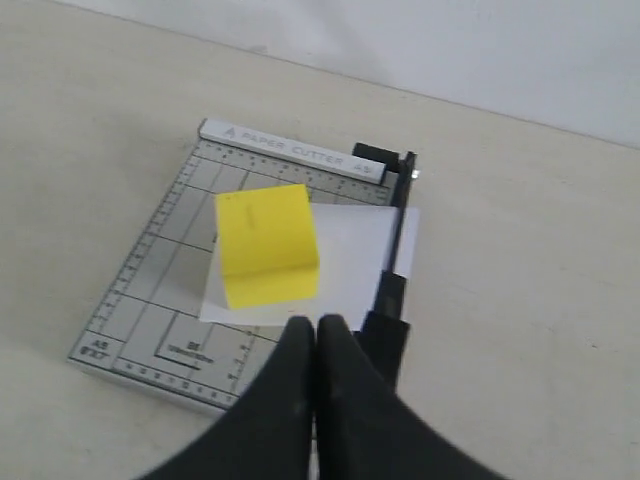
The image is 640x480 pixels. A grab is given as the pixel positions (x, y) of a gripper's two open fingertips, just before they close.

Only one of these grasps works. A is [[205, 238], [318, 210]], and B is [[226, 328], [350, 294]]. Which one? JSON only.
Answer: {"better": "A", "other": "slips"}

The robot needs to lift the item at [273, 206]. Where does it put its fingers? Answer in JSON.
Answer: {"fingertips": [[207, 259], [327, 241]]}

